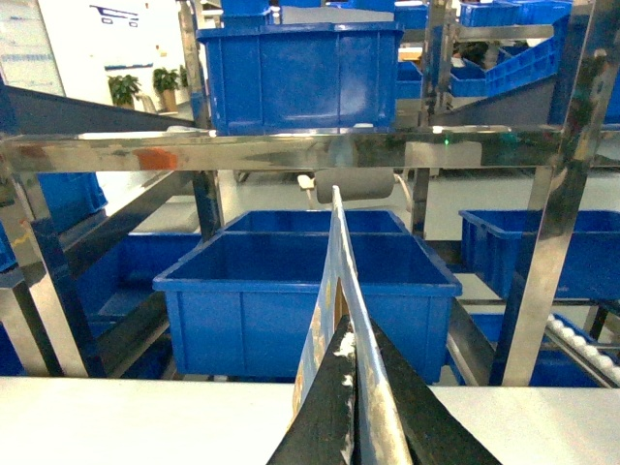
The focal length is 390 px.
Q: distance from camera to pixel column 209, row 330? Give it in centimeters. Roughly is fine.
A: 62
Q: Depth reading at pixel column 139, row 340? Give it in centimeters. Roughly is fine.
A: 78
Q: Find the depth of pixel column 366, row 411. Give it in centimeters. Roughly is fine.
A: 8
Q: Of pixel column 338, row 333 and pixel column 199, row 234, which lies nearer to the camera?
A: pixel column 338, row 333
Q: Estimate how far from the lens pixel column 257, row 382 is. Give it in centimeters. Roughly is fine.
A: 64
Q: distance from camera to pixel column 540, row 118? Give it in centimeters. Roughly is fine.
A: 47
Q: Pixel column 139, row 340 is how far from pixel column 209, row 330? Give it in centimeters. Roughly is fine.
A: 26
